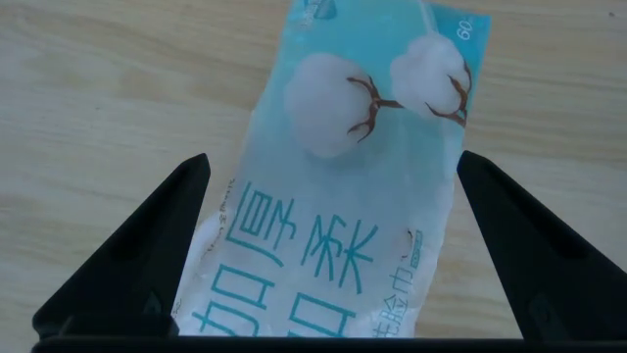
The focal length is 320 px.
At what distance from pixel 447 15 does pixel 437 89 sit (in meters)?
0.045

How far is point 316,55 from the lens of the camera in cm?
13.9

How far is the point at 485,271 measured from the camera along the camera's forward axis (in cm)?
14.9

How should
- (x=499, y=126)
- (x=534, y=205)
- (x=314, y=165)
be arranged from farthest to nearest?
(x=499, y=126) > (x=314, y=165) > (x=534, y=205)

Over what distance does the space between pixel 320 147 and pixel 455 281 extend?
9.0cm

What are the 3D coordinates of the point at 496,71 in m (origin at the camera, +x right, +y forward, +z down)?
(0.107, 0.184, -0.061)

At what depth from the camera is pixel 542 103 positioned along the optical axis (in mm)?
176

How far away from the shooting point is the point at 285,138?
129 mm

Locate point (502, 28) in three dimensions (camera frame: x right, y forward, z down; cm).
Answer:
(11.6, 19.3, -9.0)

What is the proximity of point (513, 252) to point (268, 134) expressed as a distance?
0.307ft

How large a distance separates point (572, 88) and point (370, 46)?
125mm

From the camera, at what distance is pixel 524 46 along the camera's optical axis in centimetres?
18.8

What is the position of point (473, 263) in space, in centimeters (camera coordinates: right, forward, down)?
(7.7, 15.1, 4.1)

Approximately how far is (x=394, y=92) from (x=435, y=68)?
0.077 feet

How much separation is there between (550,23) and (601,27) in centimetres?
2.8

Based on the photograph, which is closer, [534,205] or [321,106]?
[534,205]

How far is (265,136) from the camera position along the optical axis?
0.426 ft

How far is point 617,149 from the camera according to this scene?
0.542ft

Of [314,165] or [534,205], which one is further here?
[314,165]

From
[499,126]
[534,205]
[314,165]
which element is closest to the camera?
[534,205]

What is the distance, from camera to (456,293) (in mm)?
147

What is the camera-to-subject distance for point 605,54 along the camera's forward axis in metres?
0.183

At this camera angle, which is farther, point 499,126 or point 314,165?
point 499,126
